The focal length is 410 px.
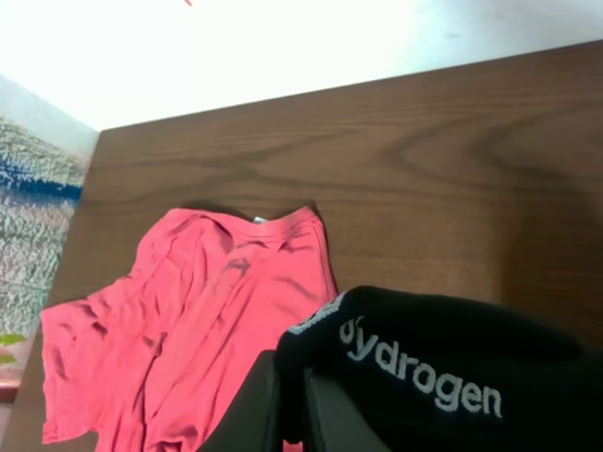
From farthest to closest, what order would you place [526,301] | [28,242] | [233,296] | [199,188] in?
[28,242]
[199,188]
[233,296]
[526,301]

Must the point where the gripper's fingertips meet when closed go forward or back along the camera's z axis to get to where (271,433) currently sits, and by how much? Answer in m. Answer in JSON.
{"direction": "back", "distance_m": 0.032}

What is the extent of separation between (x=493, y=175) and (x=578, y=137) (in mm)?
74

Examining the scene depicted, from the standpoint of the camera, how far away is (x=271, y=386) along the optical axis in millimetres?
75

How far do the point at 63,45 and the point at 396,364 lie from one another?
1.865ft

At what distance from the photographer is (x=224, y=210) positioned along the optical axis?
0.516 meters

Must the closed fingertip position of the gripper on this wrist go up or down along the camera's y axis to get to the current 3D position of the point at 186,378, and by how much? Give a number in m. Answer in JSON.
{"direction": "down", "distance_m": 0.133}

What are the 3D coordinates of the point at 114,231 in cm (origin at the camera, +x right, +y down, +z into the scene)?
(-27.8, 0.8, 60.1)

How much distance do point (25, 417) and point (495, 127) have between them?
2.288ft

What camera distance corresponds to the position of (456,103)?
1.373 ft

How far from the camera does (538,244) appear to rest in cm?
34.3

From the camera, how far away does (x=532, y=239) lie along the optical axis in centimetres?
34.7

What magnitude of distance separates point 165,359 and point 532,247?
1.286 ft

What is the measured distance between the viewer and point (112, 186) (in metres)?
0.642

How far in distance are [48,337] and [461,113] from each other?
618mm

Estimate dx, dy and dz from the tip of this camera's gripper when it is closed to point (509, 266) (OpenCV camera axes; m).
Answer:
(0.179, 0.001, 0.252)

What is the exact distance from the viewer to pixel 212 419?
41.7 cm

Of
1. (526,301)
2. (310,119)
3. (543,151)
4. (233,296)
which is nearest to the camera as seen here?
(526,301)

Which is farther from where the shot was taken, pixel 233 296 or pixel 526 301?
pixel 233 296

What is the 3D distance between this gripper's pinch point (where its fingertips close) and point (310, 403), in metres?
0.026

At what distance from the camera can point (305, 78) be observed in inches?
19.41

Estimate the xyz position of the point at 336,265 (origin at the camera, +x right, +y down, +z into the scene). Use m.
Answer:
(0.035, 0.041, 0.421)

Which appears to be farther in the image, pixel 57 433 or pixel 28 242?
pixel 28 242

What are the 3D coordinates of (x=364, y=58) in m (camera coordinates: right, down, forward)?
(0.069, -0.183, 0.445)

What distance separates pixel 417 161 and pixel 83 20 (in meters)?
0.398

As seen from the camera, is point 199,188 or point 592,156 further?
point 199,188

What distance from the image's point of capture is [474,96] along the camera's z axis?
0.413 metres
